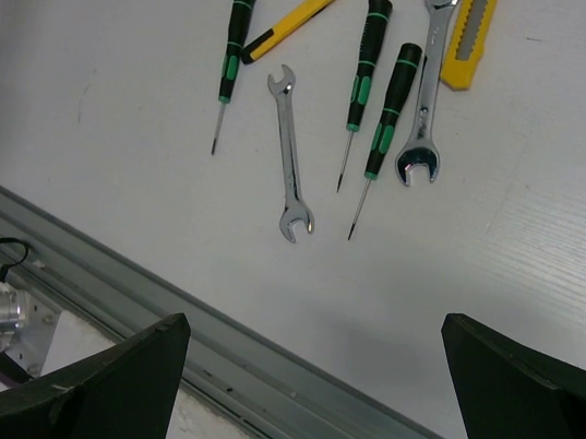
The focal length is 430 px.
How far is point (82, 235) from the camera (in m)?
0.47
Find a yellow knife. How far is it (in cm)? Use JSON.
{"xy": [262, 46], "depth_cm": 37.0}
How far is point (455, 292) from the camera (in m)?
0.30
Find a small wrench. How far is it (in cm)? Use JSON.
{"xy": [296, 212], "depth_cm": 35.1}
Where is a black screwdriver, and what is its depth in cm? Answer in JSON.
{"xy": [409, 54], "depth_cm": 30.7}
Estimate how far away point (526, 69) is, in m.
0.28
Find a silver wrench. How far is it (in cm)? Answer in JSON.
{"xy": [419, 152], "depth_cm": 31.0}
